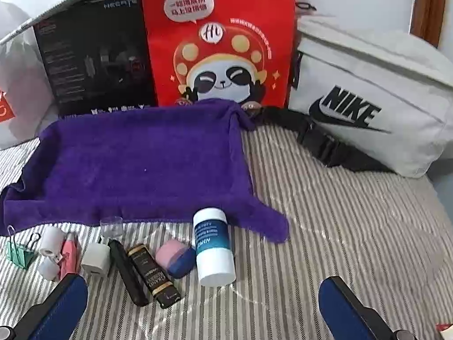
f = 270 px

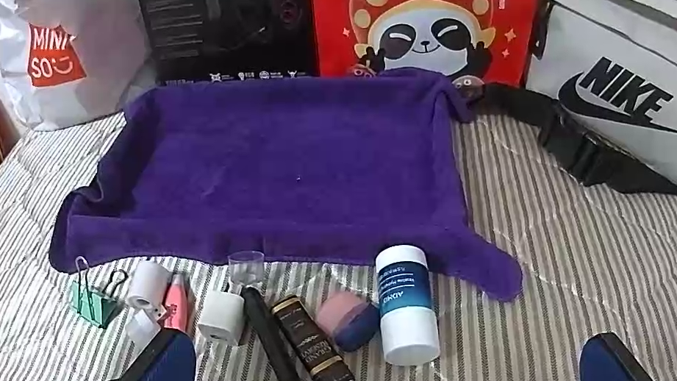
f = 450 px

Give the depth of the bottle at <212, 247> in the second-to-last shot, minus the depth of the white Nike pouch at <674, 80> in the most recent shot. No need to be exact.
-9 cm.
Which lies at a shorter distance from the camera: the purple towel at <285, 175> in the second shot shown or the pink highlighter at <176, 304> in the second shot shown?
The pink highlighter.
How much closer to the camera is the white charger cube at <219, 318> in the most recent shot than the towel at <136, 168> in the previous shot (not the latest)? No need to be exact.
10 cm.
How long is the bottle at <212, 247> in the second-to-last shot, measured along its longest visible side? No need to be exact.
8 cm.
